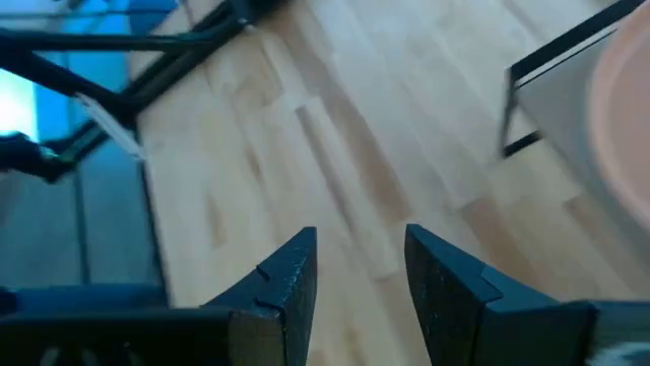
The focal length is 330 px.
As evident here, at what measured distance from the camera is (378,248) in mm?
408

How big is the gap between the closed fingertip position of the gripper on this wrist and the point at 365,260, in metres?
0.313

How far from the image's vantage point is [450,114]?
16.14 inches

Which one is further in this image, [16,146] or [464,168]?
[16,146]

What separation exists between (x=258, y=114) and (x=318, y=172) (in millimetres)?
159

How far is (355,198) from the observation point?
17.15 inches

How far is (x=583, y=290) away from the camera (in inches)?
12.40

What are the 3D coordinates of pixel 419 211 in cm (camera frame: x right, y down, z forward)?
(10.7, 3.3, 39.8)

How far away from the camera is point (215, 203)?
53.5cm

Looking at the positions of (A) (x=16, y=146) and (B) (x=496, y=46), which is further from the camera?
(A) (x=16, y=146)

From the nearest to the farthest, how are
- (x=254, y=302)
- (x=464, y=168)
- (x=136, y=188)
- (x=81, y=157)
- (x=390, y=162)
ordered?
(x=254, y=302)
(x=464, y=168)
(x=390, y=162)
(x=136, y=188)
(x=81, y=157)

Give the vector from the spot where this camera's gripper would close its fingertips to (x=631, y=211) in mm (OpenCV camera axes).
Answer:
(145, -4, 60)

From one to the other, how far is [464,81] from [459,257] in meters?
0.387

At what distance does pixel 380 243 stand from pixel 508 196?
0.154 metres

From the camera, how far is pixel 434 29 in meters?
0.446

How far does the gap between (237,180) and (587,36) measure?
0.457m

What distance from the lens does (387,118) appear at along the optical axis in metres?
0.444

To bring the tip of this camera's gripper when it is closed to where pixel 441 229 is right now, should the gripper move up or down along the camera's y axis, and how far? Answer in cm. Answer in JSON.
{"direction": "down", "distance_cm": 3.3}

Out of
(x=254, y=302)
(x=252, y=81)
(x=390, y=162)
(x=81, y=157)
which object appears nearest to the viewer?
(x=254, y=302)

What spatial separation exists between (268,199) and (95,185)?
1.533 ft

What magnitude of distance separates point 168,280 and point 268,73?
38.1cm

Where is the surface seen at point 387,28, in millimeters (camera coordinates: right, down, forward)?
(82, -226, 477)

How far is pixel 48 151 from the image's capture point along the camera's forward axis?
718mm

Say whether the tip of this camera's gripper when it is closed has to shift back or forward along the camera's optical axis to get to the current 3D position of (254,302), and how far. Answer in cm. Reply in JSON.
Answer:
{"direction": "back", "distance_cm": 5.0}

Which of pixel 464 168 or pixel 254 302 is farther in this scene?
pixel 464 168

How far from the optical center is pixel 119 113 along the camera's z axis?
0.656 m

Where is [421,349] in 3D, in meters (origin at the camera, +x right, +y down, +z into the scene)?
(0.100, 0.181, 0.362)
